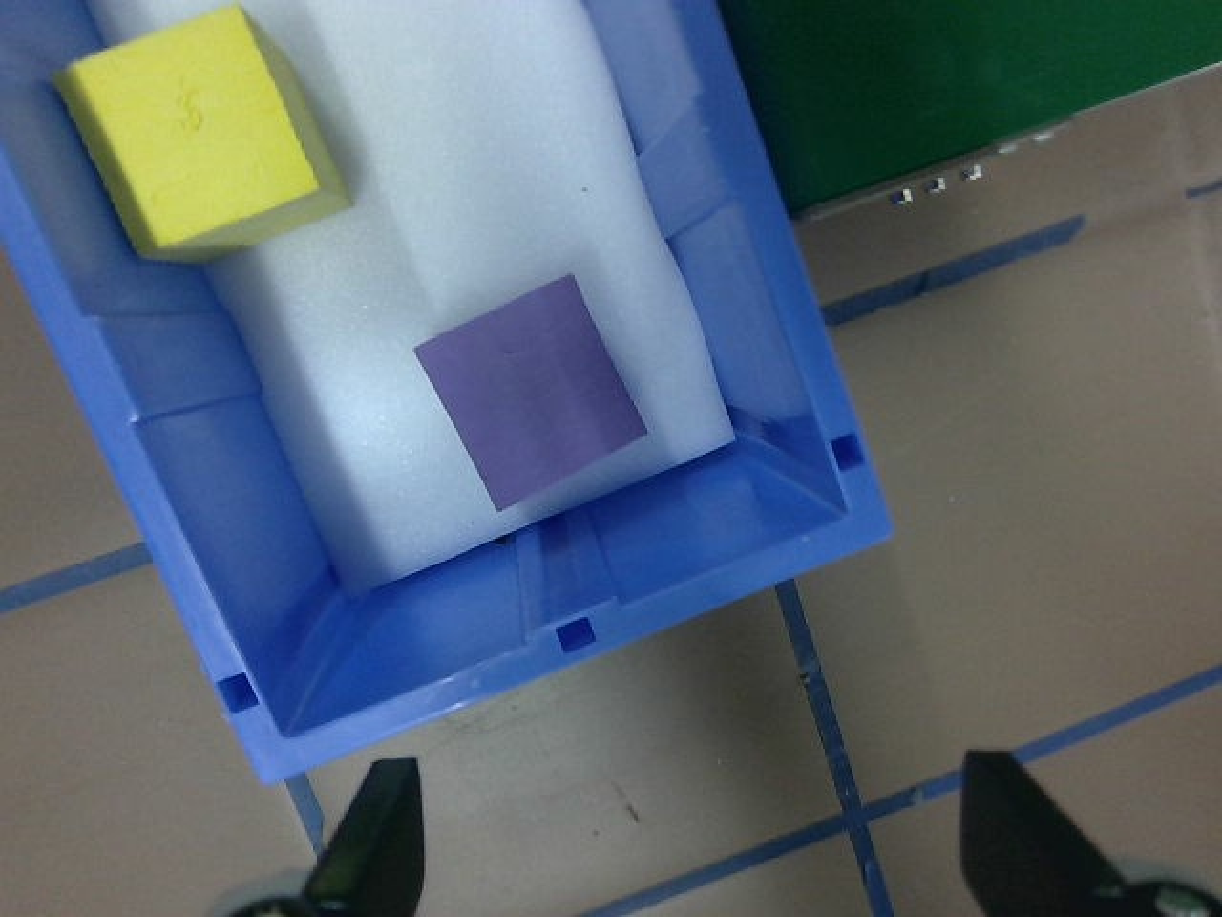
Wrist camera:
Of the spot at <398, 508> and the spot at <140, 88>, the spot at <140, 88> is higher.
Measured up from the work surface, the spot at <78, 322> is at 13.8 cm.
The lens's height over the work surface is 39.4 cm.
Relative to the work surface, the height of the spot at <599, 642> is 14.2 cm.
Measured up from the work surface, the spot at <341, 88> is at 3.4 cm.
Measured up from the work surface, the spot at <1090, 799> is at 0.0 cm.
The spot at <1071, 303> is 0.0 cm above the work surface.
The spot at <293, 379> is 3.8 cm above the work surface.
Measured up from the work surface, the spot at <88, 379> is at 13.8 cm.
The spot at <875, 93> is 7.5 cm above the work surface.
